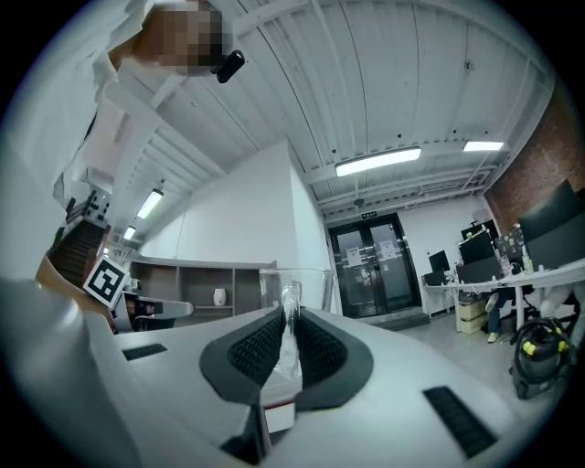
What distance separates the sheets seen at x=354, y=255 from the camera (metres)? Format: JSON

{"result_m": 3.35}

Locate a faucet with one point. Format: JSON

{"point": null}

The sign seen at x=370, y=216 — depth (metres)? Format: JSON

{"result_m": 2.76}

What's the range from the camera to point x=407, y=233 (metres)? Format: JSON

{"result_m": 2.88}

